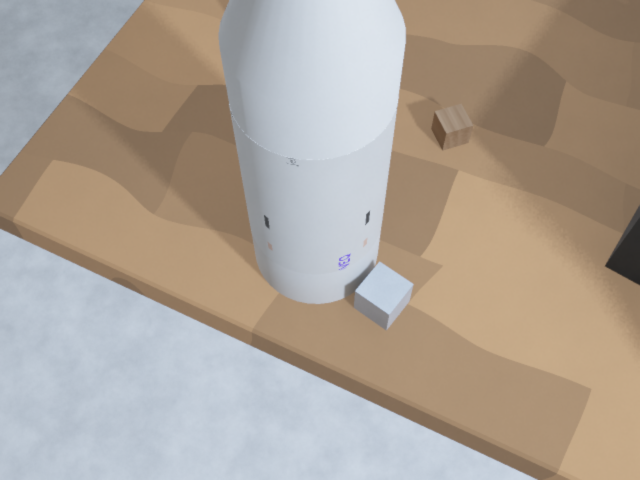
Which one is less deep in the scene, the point at (563, 284) or the point at (324, 210)?
the point at (324, 210)
For this image, determine the depth of the cube at (451, 127).
~49.1 centimeters
Next, the distance between the point at (298, 267) and the cube at (451, 127).
~15.2 centimeters
Give me the range from the camera to the point at (298, 267).
~41.3 centimeters
